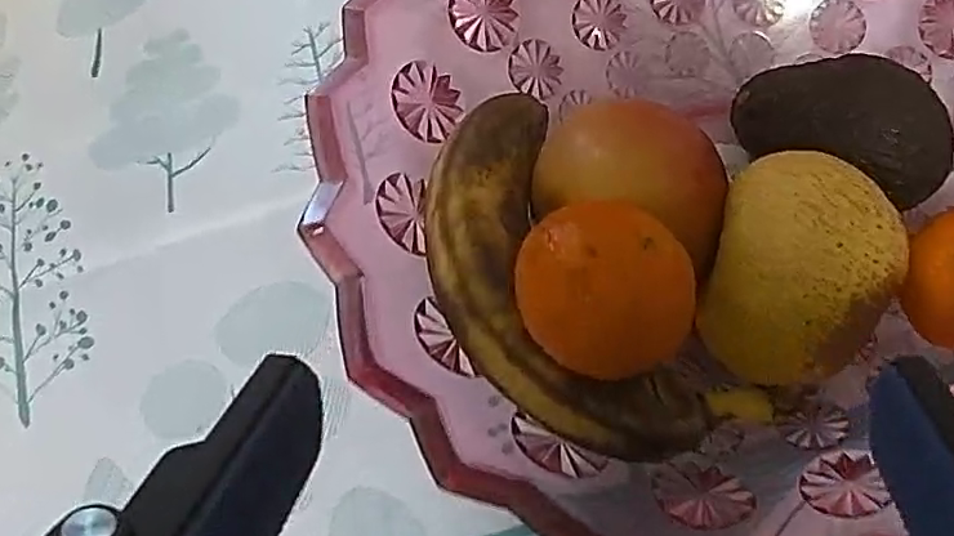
the orange at column 601, row 281 depth (mm) = 181
camera-to-dark avocado at column 865, row 112 distance (mm) = 248
the orange at column 601, row 281 width (real) (mm) = 44
